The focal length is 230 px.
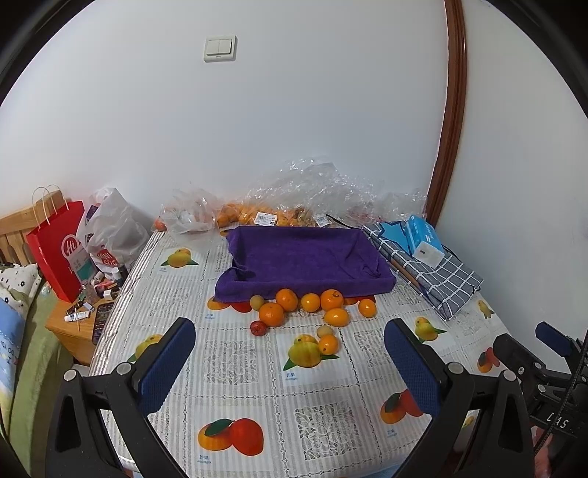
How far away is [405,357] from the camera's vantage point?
0.08 meters

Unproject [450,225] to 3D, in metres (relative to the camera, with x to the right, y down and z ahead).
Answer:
(0.613, -0.111, 0.701)

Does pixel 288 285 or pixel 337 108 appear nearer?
pixel 288 285

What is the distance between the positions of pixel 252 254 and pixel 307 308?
19.7cm

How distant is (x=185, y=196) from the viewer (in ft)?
1.48

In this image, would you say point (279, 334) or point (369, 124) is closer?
point (279, 334)

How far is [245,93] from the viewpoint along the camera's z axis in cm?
50.3

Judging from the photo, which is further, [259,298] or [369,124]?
[369,124]

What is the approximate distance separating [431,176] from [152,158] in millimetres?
994

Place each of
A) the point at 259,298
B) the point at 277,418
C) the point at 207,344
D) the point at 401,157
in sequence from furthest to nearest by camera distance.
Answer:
1. the point at 401,157
2. the point at 259,298
3. the point at 207,344
4. the point at 277,418

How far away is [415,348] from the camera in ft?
0.26

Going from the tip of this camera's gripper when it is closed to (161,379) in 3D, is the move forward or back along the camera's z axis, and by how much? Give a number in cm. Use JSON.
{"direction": "back", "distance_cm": 6.1}

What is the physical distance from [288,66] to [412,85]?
1.384ft

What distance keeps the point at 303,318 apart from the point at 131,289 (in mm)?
352

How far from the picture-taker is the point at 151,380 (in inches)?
2.47

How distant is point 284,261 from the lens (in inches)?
19.87

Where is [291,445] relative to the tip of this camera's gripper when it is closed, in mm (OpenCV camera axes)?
(2, 199, 73)

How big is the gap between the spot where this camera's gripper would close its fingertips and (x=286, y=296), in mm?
251

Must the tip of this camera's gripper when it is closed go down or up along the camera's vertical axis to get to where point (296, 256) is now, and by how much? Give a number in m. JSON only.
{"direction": "up", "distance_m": 0.031}

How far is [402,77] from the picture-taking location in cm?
49.9

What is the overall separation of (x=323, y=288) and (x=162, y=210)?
0.45 meters

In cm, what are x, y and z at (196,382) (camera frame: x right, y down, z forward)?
(-13.1, 17.8, 26.0)

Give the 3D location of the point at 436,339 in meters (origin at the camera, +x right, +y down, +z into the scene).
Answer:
(0.281, 0.161, 0.344)

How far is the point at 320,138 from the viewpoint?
612 millimetres

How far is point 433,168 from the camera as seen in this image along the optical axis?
0.70m

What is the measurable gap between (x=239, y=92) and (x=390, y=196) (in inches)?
23.97

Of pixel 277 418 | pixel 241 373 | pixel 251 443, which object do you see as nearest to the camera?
pixel 251 443
